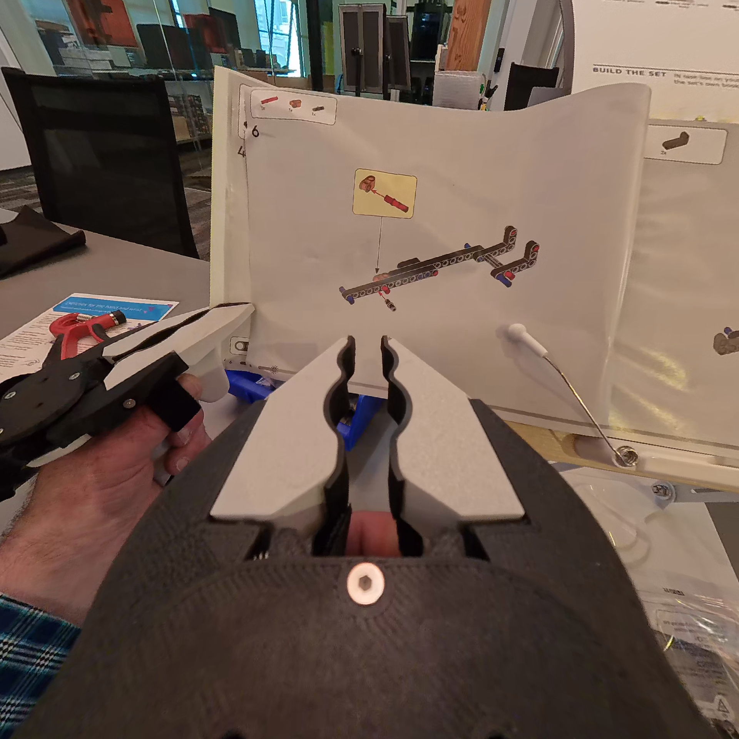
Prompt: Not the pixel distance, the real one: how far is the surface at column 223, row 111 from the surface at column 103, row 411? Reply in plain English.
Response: Close to 195 millimetres.

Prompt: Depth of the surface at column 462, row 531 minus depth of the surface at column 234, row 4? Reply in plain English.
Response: I'd say -4342 millimetres.

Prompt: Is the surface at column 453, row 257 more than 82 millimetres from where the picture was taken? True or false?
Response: true

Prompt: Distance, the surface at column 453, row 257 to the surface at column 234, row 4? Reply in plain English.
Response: Estimated: 6906 millimetres.

